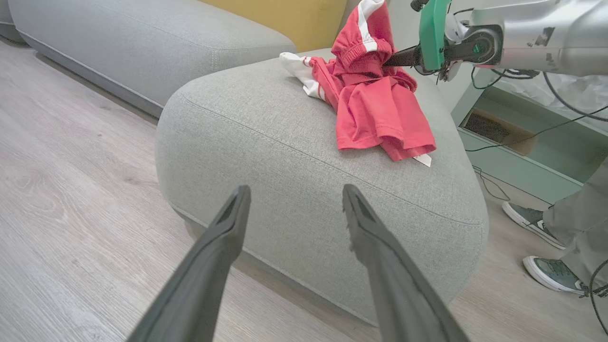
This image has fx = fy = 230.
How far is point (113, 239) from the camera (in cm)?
48.1
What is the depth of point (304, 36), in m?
1.019
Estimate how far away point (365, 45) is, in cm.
33.2
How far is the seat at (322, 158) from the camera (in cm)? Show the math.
Physical size ≈ 51.2 cm
Opposite edges: (188, 83), (483, 250)
Size in pixels = √((483 - 188)² + (250 - 83)²) = 339 px
Depth = focal length × physical size / size in pixels = 230 × 51.2 / 339 = 34.7 cm
